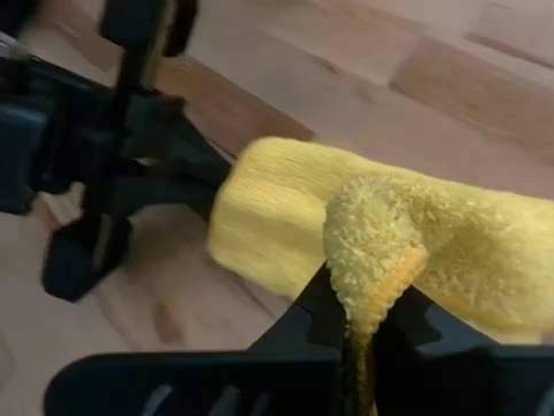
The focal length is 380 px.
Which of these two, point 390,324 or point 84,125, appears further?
point 84,125

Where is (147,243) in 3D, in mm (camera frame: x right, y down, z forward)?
(-89, 24, 271)

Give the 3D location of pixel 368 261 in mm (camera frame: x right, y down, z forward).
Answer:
(20, 12, 79)

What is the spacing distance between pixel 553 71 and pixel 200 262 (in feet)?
0.725

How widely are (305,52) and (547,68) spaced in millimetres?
142

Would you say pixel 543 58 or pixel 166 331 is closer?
pixel 543 58

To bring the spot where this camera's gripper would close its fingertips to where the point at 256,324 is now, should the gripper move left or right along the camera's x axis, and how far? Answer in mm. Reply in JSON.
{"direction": "left", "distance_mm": 34}

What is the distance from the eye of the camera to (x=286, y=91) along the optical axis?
0.247 meters

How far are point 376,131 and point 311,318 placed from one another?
6.27 inches

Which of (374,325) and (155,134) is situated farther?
(155,134)

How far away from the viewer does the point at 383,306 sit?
0.072 metres

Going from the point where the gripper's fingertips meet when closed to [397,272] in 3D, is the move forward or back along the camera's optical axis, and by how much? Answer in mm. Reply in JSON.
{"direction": "back", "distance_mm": 29}

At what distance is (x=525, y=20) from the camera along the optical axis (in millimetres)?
180

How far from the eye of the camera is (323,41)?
243 mm

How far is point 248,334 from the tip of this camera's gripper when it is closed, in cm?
12.3

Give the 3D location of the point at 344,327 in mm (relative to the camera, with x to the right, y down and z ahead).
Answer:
(12, 21, 66)

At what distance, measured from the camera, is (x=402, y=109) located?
0.661 feet

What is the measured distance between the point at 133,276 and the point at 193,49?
17.9cm

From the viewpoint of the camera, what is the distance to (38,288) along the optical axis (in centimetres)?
31.8

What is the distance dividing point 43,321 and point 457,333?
325 millimetres

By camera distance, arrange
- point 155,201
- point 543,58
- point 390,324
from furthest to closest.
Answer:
point 155,201 → point 543,58 → point 390,324

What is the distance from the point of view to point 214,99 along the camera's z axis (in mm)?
278

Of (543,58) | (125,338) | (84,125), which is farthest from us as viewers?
(125,338)

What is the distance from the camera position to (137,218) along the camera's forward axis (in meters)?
0.282

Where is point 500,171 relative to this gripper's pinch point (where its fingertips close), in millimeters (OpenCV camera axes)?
(83, -37, 60)

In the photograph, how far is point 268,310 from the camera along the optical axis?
0.209m

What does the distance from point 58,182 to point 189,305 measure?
99 millimetres
